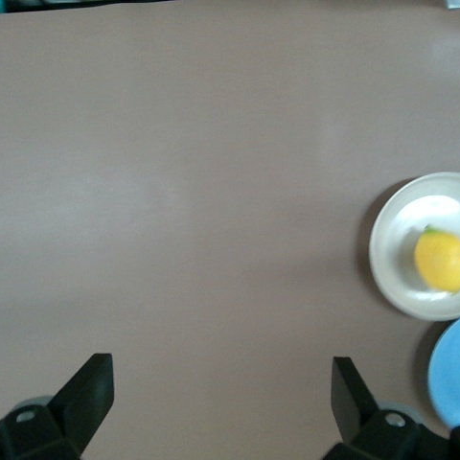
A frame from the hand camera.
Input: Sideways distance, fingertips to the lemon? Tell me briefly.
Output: Something like 25.6 cm to the right.
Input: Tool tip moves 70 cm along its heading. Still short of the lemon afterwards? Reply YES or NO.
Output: NO.
